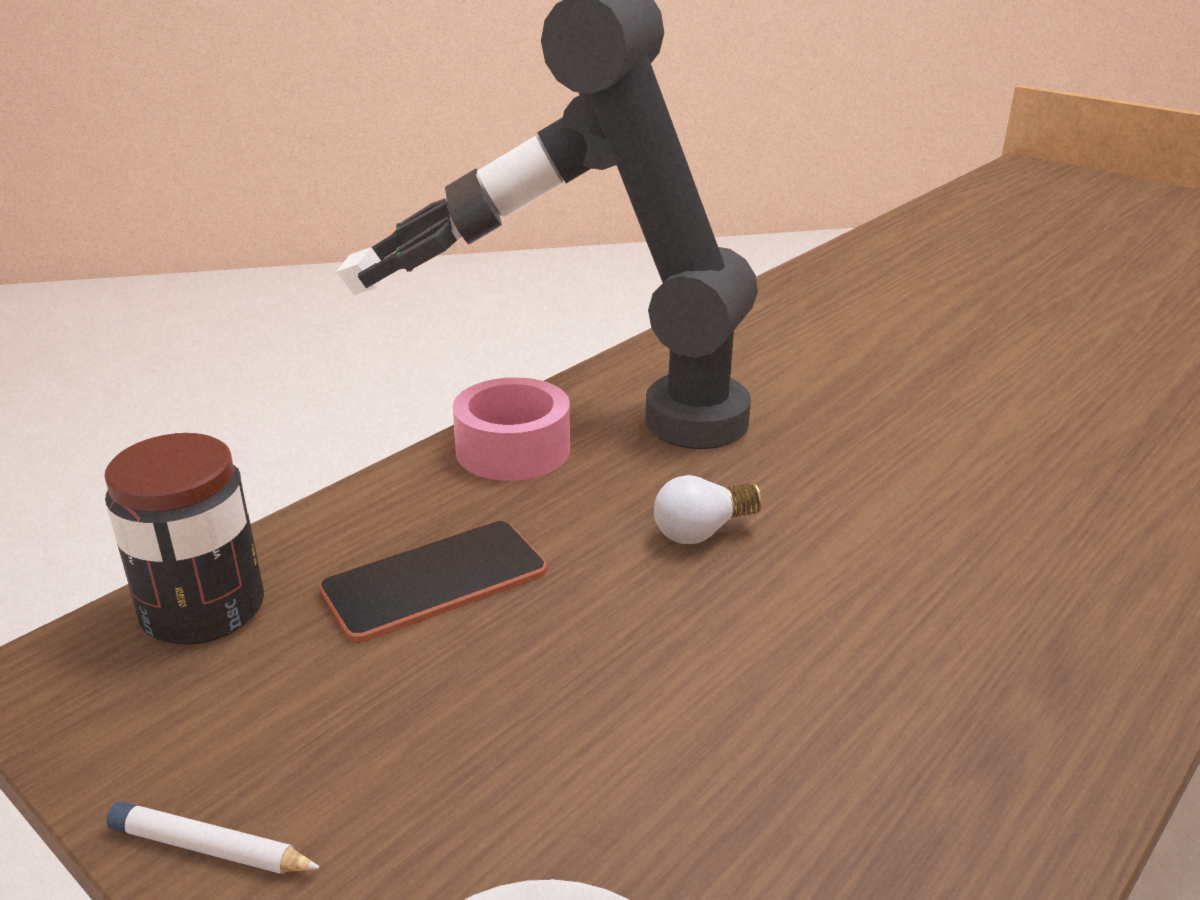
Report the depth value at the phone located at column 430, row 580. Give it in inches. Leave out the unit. 31.5
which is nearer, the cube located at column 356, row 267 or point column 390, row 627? point column 390, row 627
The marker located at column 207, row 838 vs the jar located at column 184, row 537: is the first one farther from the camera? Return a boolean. False
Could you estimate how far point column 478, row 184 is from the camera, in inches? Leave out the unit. 41.9
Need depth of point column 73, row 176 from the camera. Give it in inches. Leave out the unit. 113.5
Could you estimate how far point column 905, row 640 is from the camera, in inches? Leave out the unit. 29.8
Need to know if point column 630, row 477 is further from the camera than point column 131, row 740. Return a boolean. True
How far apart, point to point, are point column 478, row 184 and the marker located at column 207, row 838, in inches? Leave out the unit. 26.7
